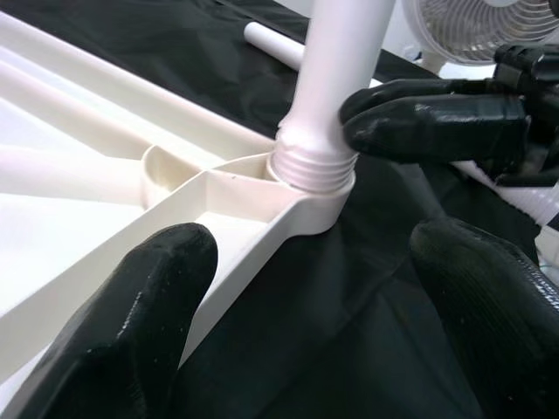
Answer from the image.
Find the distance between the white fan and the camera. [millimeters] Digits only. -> 400
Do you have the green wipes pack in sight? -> No.
